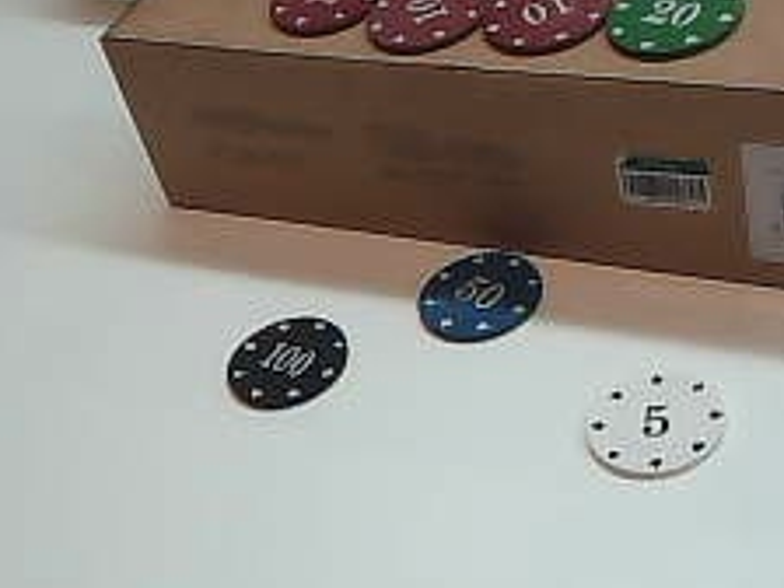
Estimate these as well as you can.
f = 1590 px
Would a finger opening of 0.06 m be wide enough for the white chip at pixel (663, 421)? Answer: Yes.
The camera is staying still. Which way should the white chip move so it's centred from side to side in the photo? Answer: Left.
